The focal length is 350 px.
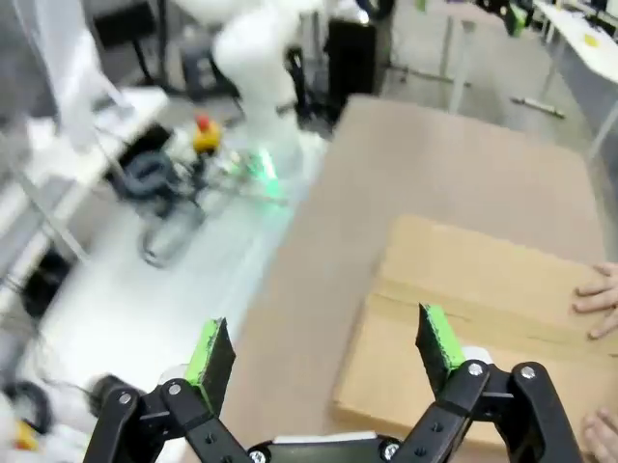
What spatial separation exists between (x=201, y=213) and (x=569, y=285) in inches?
30.51

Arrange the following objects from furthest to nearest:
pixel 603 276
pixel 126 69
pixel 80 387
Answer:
pixel 126 69 → pixel 80 387 → pixel 603 276

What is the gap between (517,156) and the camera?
0.642m

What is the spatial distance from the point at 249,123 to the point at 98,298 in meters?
0.550

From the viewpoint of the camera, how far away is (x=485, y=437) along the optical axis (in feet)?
0.984

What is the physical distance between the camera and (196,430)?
0.262 feet

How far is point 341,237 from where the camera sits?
1.908ft

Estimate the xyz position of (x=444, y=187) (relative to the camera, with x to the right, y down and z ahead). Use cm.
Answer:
(26.4, -10.2, 61.9)

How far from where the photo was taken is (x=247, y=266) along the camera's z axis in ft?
2.442

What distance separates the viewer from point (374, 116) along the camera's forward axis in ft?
2.667

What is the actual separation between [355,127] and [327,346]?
529 mm

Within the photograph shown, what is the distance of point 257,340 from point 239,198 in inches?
17.81

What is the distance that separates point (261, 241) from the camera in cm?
77.7

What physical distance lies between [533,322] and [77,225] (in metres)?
1.150

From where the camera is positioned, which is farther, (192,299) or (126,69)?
(126,69)

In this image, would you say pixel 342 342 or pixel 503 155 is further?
pixel 503 155

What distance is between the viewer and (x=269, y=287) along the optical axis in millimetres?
536

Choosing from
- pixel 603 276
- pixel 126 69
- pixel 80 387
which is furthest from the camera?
pixel 126 69

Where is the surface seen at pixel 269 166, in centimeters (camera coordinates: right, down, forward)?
(-7.9, -17.8, 80.9)

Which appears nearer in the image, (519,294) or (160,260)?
(519,294)

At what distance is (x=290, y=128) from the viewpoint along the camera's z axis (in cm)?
74.3

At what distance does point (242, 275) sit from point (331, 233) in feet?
0.792

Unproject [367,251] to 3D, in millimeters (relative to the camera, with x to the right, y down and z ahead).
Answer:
(101, 14, 554)
